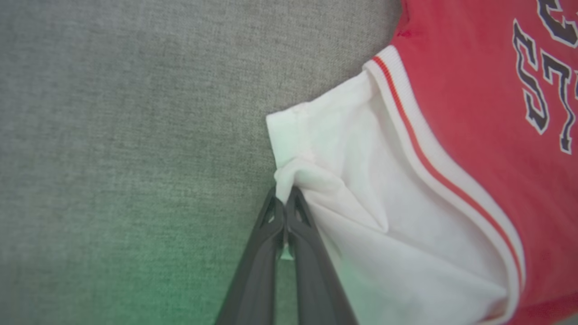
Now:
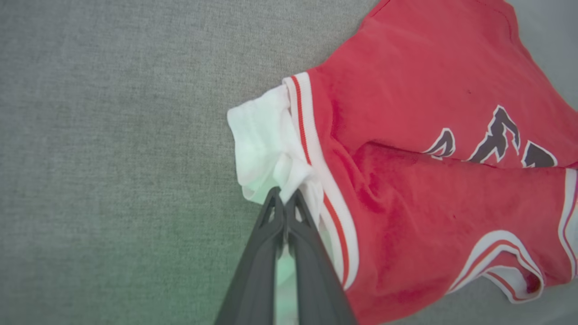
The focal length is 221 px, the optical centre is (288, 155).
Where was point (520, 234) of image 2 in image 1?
out of view
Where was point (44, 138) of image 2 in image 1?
[145, 79]
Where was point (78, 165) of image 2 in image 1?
[185, 116]
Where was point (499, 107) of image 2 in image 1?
out of view
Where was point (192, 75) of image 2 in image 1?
[315, 19]
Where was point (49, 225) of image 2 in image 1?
[149, 184]
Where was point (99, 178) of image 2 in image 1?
[209, 134]
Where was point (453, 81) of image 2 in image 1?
out of view
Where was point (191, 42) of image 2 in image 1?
out of view
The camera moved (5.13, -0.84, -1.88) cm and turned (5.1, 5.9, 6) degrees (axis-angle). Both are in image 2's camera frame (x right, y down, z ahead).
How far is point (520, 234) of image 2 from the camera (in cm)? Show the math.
Match in image 1: out of view, so can't triangulate
Depth ~ 15.7 cm
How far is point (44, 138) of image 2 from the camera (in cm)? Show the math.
Match in image 1: (145, 79)
Lens distortion: too large to triangulate
Depth ~ 10.3 cm
